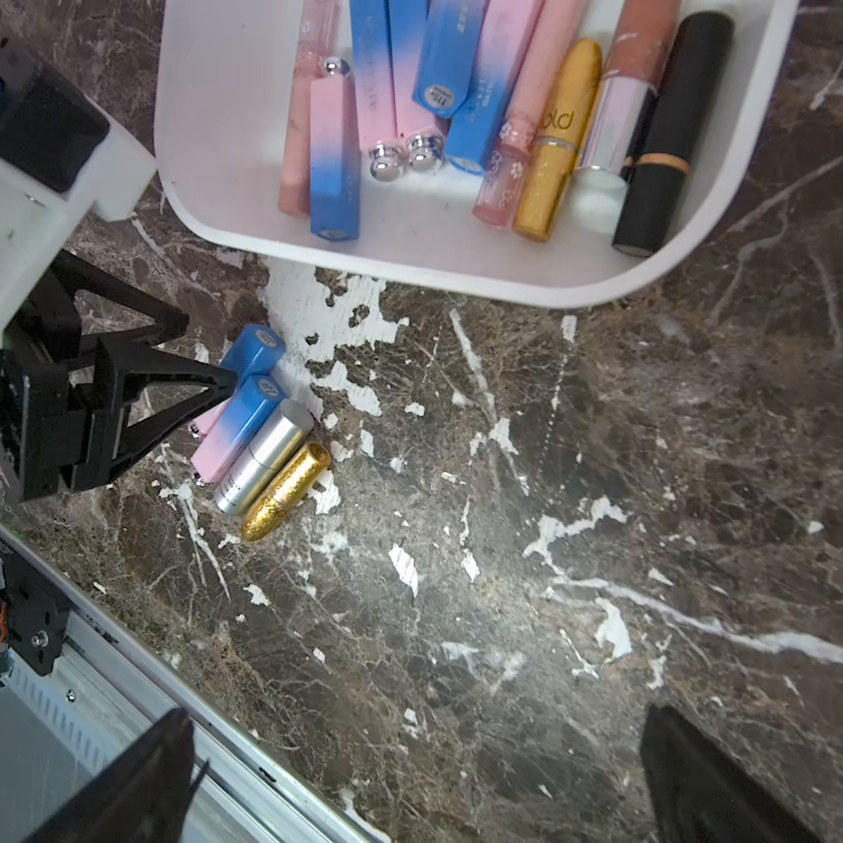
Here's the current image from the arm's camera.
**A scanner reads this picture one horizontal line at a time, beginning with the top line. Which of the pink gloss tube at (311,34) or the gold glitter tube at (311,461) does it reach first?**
the pink gloss tube

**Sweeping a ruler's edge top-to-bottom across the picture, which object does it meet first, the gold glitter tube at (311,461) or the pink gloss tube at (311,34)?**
the pink gloss tube

